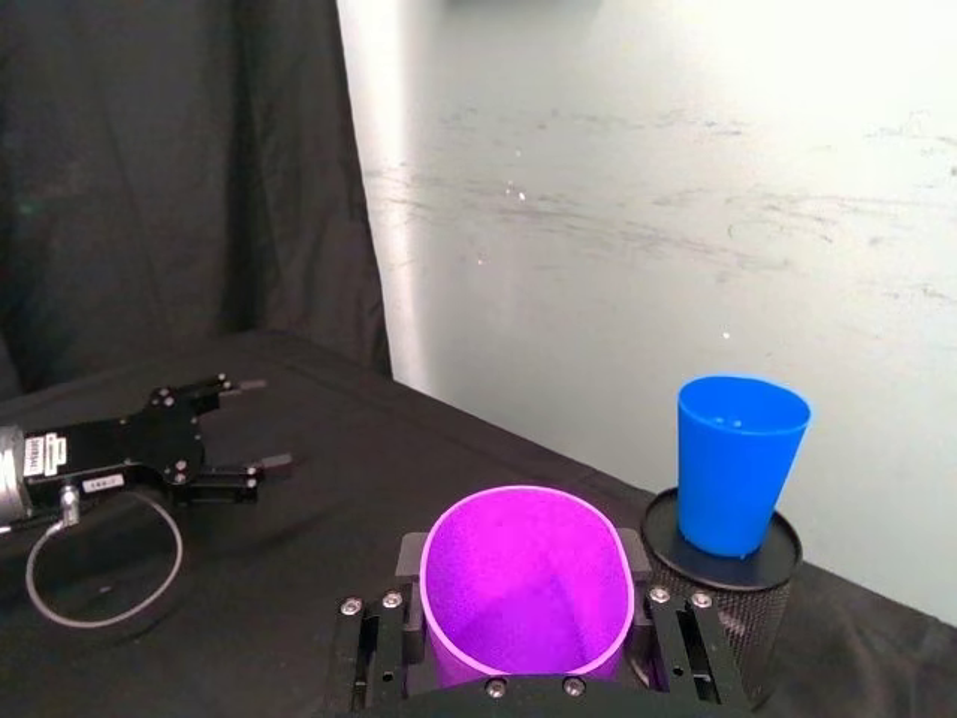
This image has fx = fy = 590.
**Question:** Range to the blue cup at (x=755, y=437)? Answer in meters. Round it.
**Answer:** 0.27 m

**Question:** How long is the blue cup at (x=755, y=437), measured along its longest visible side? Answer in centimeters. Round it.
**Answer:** 9 cm

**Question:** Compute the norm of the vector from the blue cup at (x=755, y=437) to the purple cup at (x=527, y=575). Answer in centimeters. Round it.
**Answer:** 15 cm

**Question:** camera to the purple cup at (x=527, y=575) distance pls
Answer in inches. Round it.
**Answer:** 7 in

